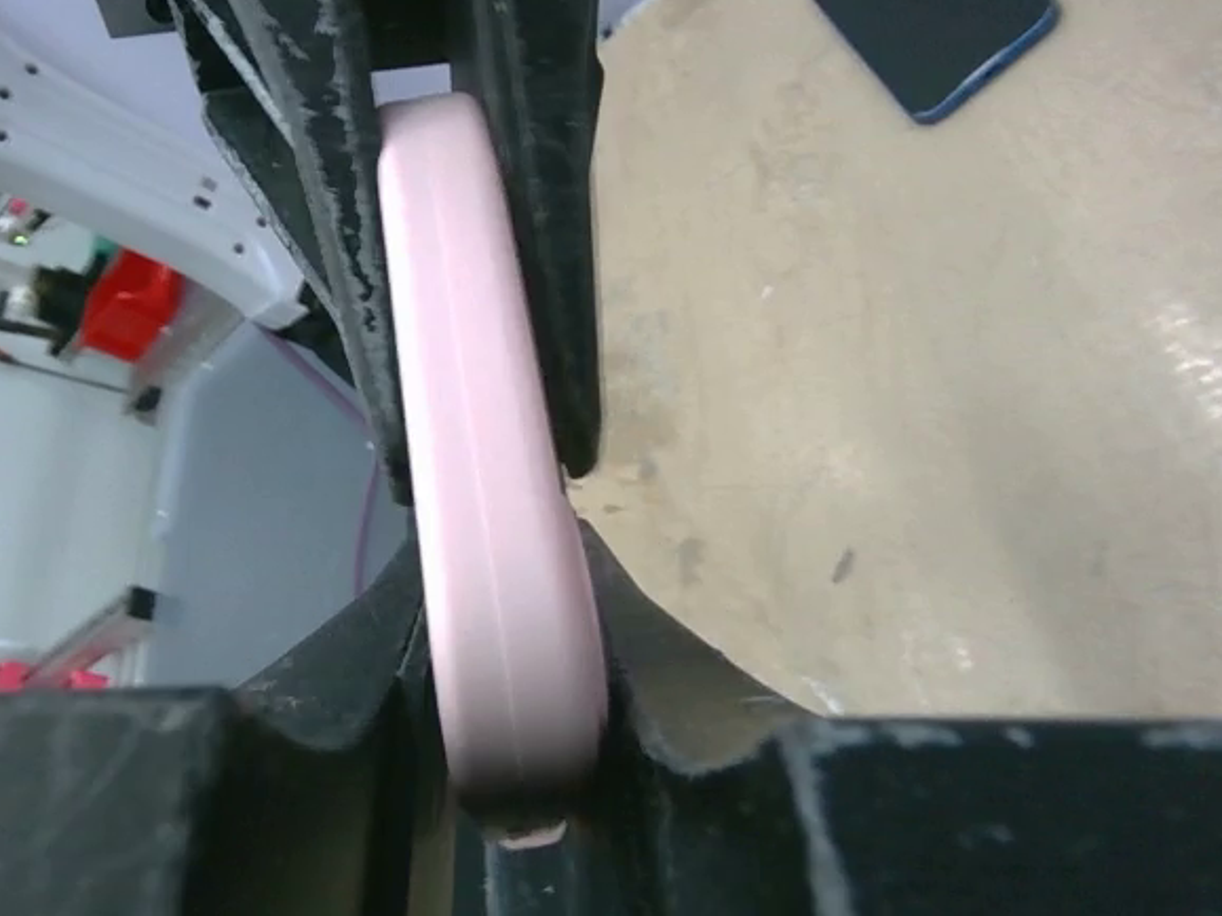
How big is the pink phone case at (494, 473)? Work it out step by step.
Real size ≈ 6.8 cm
Edge pixels: (447, 95), (534, 794)
Apparent size = sqrt((534 - 447)^2 + (794 - 95)^2) = 704 px
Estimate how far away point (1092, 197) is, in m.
0.343
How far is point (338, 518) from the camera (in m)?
0.671
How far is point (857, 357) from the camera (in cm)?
39.5
